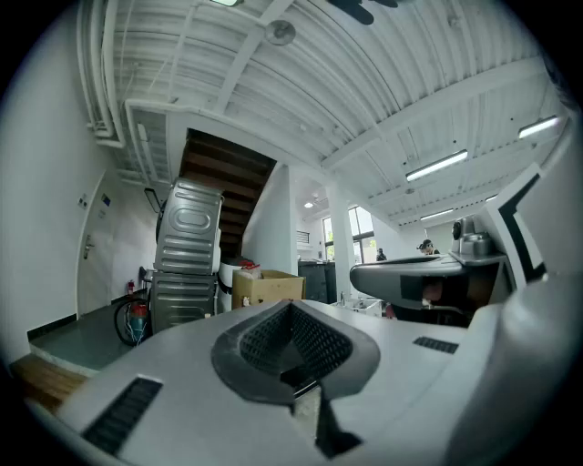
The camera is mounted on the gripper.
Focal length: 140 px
Along the viewing direction, how far away is the surface at <365, 162> in m?
Answer: 2.05 metres, roughly.
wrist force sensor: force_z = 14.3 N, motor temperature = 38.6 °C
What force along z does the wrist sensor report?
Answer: 14.3 N
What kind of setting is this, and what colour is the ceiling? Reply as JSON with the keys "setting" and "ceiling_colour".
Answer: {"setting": "indoor workshop or garage-like room", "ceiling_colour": "white"}
depth of the cardboard box seen at <267, 287>
Use m.
Answer: Looks like 1.03 metres.
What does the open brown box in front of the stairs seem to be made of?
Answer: It seems to be made of cardboard.
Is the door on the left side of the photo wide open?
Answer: No, the door on the left is closed.
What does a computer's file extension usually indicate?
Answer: The type of file
